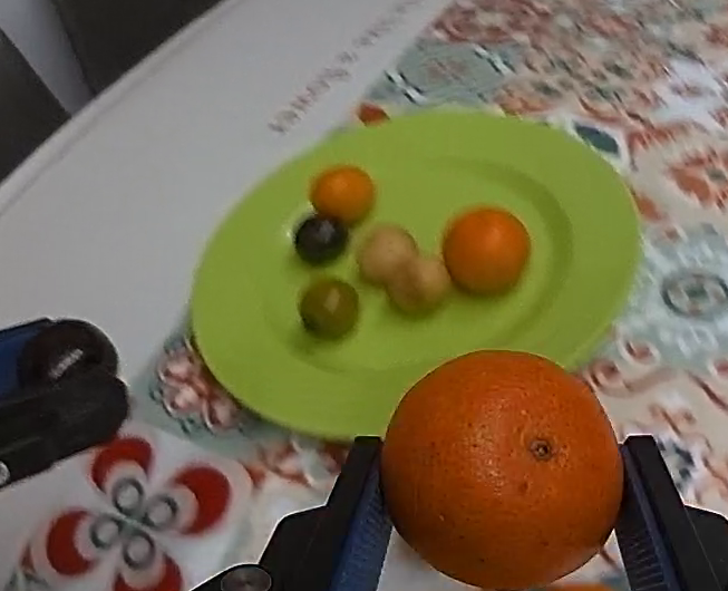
What's the camera's distance to the plate @ (x=583, y=191) in m?
0.324
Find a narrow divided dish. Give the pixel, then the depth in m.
Not found.
Let me know the depth of the spot at (x=427, y=454). Give it in m.
0.102
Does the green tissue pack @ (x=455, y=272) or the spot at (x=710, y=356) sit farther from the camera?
Not in this picture.
